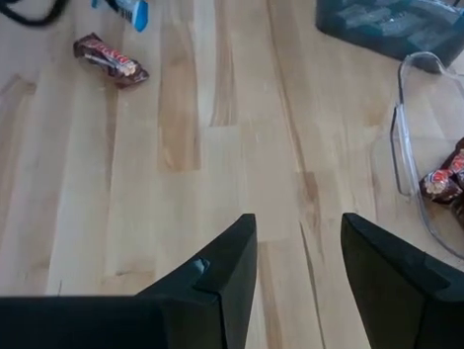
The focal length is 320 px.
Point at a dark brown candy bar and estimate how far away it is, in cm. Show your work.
Pixel: (123, 69)
Opposite edges: (79, 39), (139, 82)
Apparent size = sqrt((139 - 79)^2 + (82 - 39)^2) = 74 px
True size ≈ 8.6 cm
Depth = focal length * true size / apparent size = 320 * 8.6 / 74 = 37.2 cm
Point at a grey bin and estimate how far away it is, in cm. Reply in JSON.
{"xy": [402, 28], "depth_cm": 37.6}
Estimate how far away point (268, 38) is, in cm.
40.5
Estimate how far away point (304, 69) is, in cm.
38.5
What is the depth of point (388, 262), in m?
0.072
